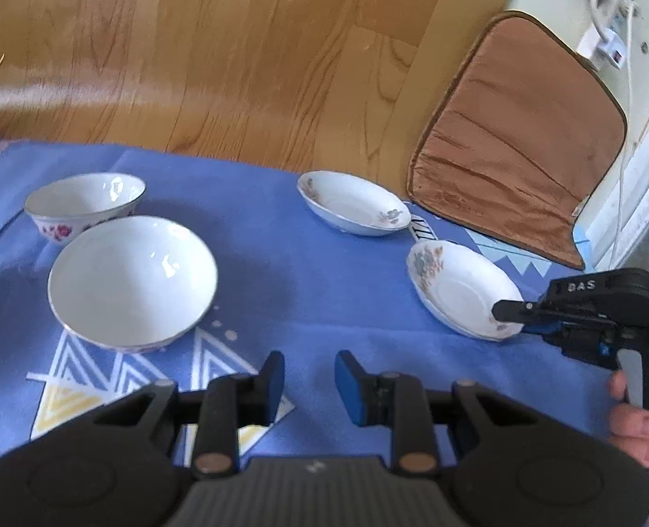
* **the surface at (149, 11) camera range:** 30.5 cm.
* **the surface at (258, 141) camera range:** 42.0 cm.
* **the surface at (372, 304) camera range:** 26.0 cm.
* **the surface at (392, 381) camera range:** 9.8 cm.
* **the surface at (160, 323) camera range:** 17.5 cm.
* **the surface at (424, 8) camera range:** 33.3 cm.
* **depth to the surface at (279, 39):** 35.8 cm.
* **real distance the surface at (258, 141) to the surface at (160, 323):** 31.1 cm.
